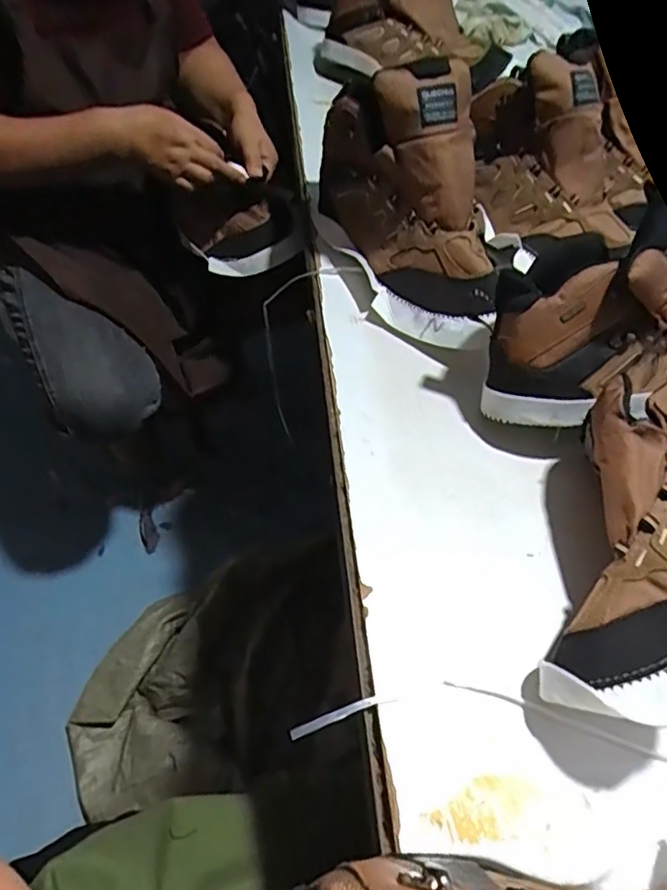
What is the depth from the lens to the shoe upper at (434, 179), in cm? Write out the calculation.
Edge pixels: (386, 69), (423, 343)
True span across the view ≈ 25.6 cm
Span in pixels = √((423 − 386)² + (343 − 69)²) = 276 px
Focal length ≈ 580 px
Distance from the camera = focal length × true span ÷ span in pixels = 580 × 25.6 ÷ 276 = 53.8 cm
